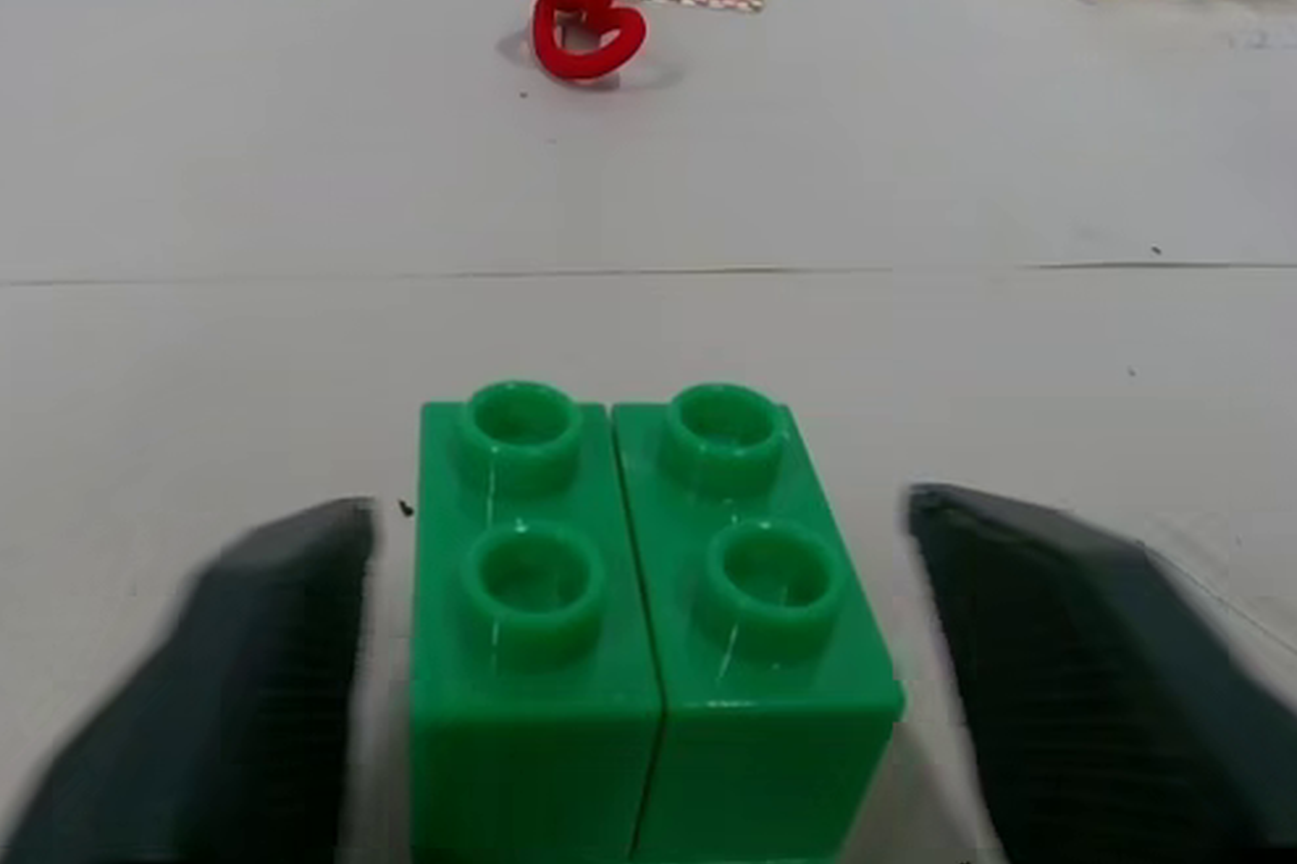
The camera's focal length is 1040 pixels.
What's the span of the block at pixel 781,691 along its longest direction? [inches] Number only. 1.5
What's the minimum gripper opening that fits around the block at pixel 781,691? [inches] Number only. 0.7
